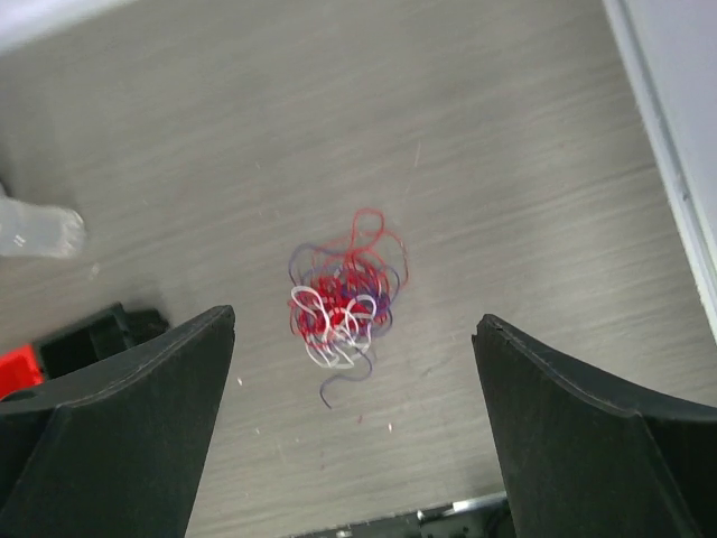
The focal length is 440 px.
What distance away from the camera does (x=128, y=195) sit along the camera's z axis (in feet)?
1.816

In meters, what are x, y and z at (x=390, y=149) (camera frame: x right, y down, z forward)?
(0.035, -0.136, 0.503)

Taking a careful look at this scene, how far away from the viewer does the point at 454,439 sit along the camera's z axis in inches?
19.09

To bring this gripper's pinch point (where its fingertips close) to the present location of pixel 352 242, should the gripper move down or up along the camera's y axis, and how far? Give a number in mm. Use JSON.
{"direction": "up", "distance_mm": 48}

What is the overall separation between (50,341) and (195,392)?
468 mm

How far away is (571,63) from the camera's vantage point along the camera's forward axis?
475mm

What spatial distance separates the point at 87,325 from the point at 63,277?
0.463 ft

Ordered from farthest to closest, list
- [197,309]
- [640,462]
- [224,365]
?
[197,309]
[224,365]
[640,462]

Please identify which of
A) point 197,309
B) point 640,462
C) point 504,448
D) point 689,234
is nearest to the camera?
point 640,462

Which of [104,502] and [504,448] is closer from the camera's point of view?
[104,502]

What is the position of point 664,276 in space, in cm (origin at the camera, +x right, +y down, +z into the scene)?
(32.0, 0.8, 45.6)

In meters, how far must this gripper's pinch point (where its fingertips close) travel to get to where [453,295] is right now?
0.356

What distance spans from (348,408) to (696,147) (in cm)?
46.9

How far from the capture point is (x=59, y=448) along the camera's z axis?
0.065 metres

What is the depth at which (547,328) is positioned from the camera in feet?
1.550

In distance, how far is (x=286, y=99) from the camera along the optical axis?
52.4 centimetres

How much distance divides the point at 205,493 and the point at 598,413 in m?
0.565

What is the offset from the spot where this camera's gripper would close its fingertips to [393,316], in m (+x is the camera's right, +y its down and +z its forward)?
(0.041, 0.037, 0.349)

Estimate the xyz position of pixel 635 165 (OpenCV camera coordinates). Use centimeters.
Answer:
(29.4, -11.0, 46.3)

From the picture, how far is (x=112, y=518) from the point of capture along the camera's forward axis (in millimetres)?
81

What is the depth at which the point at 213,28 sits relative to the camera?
1.774 ft

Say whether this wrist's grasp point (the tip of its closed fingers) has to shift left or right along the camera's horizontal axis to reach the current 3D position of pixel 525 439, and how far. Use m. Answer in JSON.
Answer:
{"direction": "right", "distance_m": 0.043}

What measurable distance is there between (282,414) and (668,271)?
45.1 centimetres

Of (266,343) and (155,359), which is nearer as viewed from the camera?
(155,359)

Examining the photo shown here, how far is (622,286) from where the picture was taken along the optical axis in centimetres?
46.2

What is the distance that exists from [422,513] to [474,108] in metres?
0.458

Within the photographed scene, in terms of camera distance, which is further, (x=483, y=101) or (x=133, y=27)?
(x=133, y=27)
